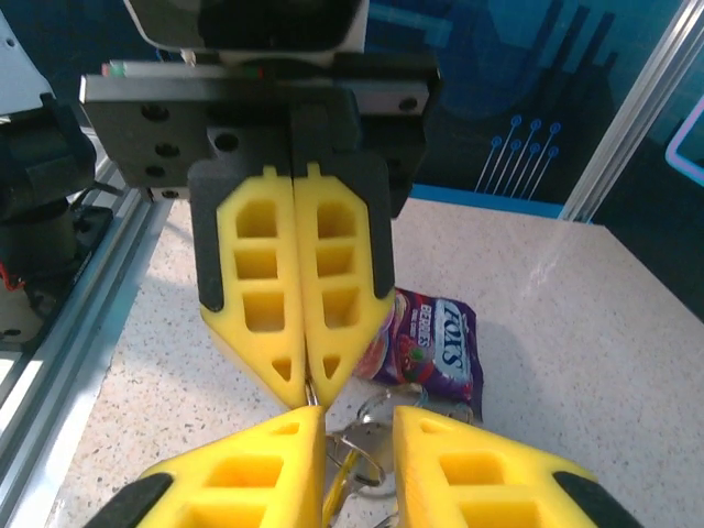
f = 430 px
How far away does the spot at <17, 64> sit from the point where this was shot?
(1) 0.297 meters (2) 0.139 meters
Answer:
1
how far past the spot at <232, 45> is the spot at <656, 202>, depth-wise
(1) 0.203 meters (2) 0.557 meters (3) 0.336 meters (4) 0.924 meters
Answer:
2
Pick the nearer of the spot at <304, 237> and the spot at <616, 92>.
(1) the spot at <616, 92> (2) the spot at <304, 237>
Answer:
2
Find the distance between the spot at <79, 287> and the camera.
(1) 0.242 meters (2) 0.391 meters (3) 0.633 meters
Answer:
2
